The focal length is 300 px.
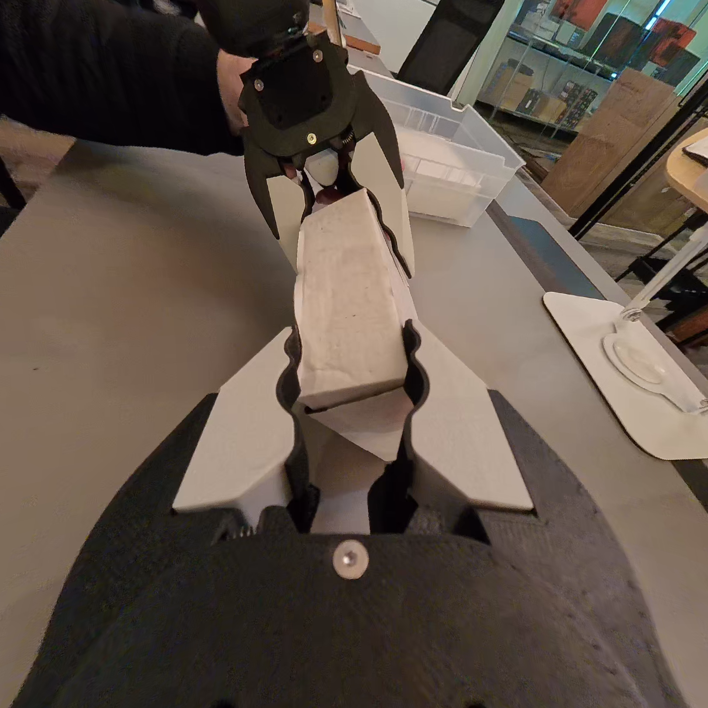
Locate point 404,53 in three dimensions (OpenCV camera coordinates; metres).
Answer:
(0.681, -4.035, 3.991)

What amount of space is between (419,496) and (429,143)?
1.323 ft

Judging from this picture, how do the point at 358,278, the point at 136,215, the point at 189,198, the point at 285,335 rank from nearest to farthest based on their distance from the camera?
the point at 285,335
the point at 358,278
the point at 136,215
the point at 189,198

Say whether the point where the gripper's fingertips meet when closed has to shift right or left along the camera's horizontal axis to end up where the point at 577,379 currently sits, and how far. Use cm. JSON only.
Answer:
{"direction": "right", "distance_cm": 24.2}

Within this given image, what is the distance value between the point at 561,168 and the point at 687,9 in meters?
3.10

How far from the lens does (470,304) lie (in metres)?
0.35

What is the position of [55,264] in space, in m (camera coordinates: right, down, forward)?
(-0.235, -0.070, 0.234)

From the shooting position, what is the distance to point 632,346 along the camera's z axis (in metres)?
0.37

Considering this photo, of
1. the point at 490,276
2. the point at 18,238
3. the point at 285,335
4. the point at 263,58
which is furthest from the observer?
the point at 490,276

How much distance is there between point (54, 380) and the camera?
0.612 ft

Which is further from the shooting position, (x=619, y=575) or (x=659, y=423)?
(x=659, y=423)

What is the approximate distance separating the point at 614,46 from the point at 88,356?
6.39m

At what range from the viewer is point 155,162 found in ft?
1.14

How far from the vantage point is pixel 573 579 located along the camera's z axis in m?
0.05

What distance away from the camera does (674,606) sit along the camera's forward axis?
20.7 centimetres

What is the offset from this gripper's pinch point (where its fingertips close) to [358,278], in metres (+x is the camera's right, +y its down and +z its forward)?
(0.002, -0.024, 0.003)

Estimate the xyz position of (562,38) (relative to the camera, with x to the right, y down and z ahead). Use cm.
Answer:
(263.0, -397.9, 374.7)

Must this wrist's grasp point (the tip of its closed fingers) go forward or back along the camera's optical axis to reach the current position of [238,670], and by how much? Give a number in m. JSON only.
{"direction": "back", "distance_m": 0.114}

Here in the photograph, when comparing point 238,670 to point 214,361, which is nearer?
point 238,670

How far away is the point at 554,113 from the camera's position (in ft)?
14.07

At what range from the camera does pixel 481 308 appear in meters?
0.35

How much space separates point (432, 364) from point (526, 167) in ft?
14.35

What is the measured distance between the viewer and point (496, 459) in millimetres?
71

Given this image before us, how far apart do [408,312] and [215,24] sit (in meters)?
0.15

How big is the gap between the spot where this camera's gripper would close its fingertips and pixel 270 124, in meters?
0.15

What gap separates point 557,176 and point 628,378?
3.60 meters

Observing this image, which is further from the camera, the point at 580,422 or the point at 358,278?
the point at 580,422
